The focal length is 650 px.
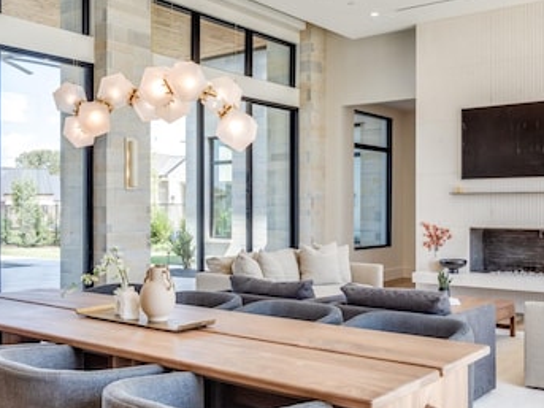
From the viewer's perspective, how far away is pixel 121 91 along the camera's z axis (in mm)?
3874

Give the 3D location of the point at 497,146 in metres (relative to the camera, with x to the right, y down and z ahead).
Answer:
(2.77, -0.71, 8.32)

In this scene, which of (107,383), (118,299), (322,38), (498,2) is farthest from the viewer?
(322,38)

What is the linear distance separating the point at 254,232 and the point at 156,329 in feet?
21.6

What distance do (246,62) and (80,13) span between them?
3.02 m

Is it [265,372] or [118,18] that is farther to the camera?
[118,18]

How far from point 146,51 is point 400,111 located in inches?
242

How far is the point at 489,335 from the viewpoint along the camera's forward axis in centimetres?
491

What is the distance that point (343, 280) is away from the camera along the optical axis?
24.6 feet

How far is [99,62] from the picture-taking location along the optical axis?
6759 millimetres

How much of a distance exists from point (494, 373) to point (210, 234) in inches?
184

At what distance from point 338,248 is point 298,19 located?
12.4ft

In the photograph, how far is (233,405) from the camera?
8.00ft

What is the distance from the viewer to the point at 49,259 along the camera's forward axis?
6505 millimetres

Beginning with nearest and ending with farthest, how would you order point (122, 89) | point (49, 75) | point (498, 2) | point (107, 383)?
1. point (107, 383)
2. point (122, 89)
3. point (49, 75)
4. point (498, 2)

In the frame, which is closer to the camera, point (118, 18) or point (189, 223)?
point (118, 18)

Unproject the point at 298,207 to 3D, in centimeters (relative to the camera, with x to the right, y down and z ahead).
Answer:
(40, 5, 1008)

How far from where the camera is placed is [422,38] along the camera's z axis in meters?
8.98

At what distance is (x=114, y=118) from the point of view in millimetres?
6782

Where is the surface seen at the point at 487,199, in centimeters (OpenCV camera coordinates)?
(270, -6, 846)

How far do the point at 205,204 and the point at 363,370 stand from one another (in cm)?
652

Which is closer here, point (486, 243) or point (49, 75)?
point (49, 75)

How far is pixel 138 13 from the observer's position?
703 centimetres
